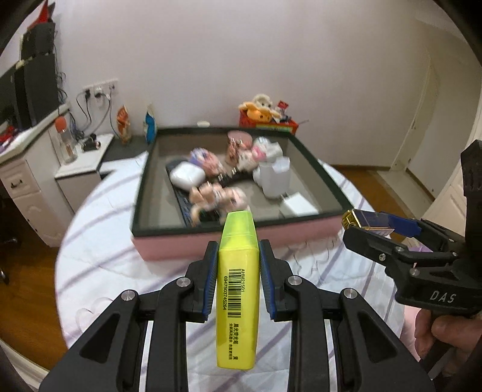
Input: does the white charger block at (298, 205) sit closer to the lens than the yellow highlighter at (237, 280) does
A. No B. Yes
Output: A. No
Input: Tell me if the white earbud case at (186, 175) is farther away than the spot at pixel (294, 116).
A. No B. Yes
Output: A. No
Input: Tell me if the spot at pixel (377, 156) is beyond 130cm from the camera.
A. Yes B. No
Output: A. Yes
